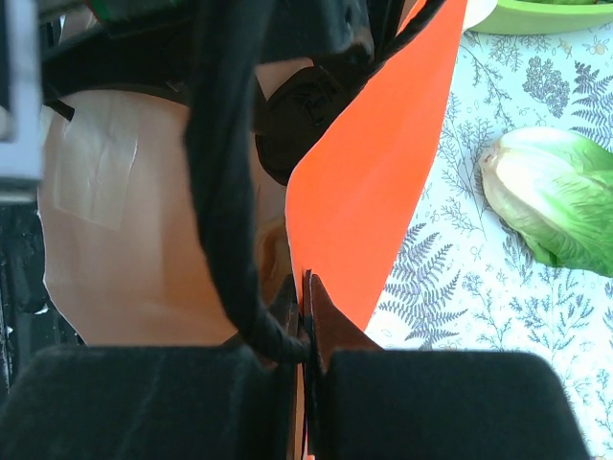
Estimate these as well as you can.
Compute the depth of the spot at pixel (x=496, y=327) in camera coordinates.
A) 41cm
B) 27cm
A) 41cm
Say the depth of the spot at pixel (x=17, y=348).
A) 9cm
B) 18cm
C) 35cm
C) 35cm
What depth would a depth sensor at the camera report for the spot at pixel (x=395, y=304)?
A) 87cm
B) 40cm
B) 40cm
